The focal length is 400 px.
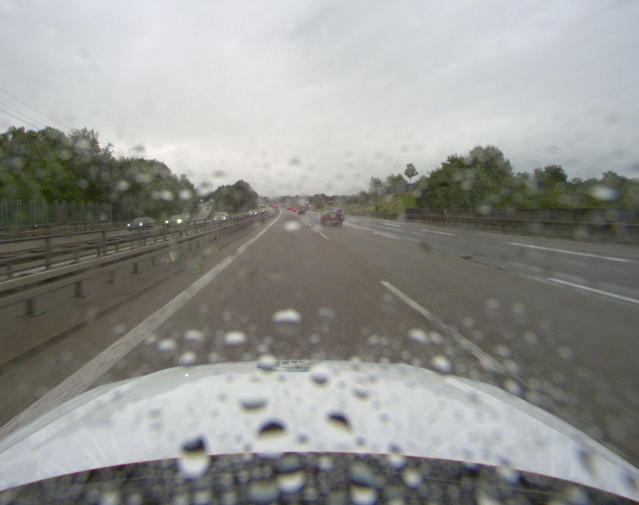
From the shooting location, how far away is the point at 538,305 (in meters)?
6.81

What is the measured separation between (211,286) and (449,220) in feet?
114

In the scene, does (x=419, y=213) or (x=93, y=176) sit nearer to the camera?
(x=419, y=213)

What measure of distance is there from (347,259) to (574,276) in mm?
5662

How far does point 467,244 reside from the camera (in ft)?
57.5

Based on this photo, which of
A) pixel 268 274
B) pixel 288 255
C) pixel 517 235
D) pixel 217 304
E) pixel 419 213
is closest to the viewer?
pixel 217 304

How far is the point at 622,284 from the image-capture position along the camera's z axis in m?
8.64

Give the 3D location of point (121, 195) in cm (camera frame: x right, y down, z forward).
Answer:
(-3267, -920, 6293)

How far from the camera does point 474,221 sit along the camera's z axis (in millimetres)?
34941

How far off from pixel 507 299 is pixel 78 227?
47.1m

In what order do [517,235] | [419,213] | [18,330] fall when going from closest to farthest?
[18,330] → [517,235] → [419,213]

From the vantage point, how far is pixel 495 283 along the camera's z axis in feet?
27.8

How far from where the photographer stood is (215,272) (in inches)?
397

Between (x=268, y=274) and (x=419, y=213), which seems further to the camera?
(x=419, y=213)

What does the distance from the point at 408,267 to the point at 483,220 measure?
22.1 m

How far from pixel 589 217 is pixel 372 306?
66.8 ft

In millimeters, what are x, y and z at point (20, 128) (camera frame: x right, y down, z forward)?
(-43255, -17389, 52794)

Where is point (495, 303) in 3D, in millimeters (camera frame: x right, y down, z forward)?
(2797, 772, 6896)

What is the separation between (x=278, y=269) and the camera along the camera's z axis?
10574 millimetres

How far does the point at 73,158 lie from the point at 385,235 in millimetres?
47814

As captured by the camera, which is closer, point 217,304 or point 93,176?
point 217,304

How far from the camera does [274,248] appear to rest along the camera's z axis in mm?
16226

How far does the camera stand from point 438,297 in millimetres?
7365
